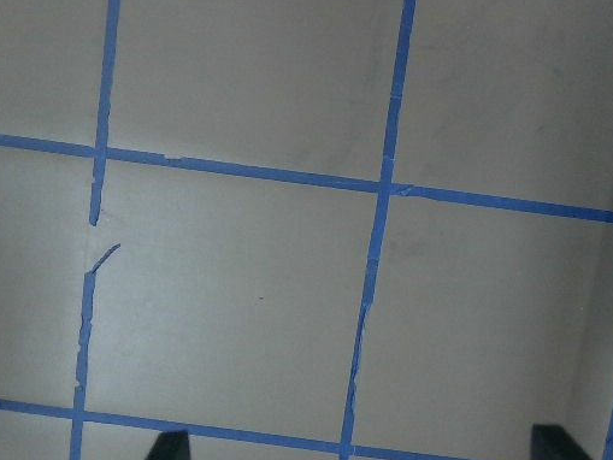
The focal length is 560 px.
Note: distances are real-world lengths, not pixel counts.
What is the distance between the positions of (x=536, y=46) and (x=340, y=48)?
0.538ft

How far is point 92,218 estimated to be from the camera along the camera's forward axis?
0.494 meters

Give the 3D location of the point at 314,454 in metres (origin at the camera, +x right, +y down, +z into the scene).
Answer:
(0.008, 0.207, 0.511)

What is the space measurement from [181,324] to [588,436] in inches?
15.11

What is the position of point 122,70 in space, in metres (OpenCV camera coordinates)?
(-0.156, -0.136, 0.478)

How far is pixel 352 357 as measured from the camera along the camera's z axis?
0.499 metres

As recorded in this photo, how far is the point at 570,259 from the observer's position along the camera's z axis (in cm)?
48.1

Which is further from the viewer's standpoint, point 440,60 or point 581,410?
point 581,410

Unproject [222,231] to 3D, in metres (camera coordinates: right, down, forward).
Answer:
(-0.074, 0.002, 0.490)

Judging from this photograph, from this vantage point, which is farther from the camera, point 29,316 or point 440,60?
point 29,316

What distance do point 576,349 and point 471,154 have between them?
19.9 cm

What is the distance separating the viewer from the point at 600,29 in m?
0.458

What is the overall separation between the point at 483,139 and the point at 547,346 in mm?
193

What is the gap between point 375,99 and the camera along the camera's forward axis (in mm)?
472

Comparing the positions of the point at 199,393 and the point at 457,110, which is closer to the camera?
the point at 457,110

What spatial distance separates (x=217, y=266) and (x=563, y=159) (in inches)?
12.33

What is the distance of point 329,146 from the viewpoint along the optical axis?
18.81 inches

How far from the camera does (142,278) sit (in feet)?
1.635

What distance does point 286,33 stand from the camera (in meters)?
0.468

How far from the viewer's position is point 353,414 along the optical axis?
50.5 centimetres

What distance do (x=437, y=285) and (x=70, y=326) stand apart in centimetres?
33.1
